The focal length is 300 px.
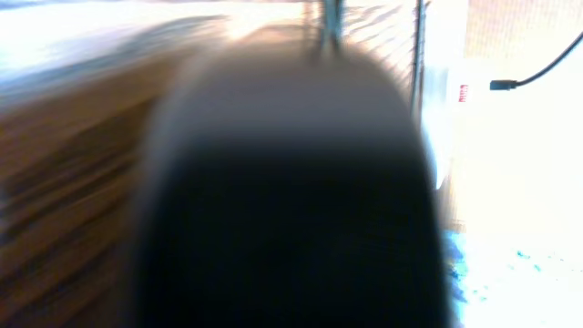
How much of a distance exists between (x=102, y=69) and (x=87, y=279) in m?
0.044

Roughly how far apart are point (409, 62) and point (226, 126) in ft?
0.702

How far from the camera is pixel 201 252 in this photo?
0.242 ft

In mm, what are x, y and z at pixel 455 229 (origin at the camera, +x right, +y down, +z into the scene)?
(457, 180, 826)

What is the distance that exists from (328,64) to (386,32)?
0.280 feet

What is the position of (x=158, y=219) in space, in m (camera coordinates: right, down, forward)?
(-0.033, 0.013, 0.073)

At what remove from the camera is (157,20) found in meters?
0.068

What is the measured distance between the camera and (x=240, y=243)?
7.8 centimetres

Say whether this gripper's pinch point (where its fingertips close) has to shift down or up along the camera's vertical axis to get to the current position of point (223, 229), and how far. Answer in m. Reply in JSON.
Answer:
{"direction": "up", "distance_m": 0.017}

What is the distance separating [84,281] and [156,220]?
19mm

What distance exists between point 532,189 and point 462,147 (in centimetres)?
18.3

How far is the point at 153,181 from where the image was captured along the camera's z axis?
0.070 m

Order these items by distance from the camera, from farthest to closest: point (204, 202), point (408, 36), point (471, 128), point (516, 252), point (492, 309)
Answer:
point (492, 309) → point (516, 252) → point (471, 128) → point (408, 36) → point (204, 202)

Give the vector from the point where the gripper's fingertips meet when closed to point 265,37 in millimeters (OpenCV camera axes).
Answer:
(-8, -77, 5)

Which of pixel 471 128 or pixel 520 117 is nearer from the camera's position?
pixel 520 117

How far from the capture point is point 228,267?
0.074 metres

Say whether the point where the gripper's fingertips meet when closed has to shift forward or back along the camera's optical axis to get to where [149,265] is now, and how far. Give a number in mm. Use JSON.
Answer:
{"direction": "back", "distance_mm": 25}

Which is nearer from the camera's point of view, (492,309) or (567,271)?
(567,271)

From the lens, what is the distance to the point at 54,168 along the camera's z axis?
0.182ft

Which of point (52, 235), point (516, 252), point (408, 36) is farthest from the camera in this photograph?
point (516, 252)

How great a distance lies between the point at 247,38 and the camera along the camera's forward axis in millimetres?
93

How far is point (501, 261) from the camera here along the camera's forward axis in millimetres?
805

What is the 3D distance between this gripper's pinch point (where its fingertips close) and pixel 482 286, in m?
0.996

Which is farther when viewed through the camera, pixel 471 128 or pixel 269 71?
pixel 471 128

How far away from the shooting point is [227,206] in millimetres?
80

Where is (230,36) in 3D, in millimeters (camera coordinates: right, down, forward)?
(-18, -38, 87)
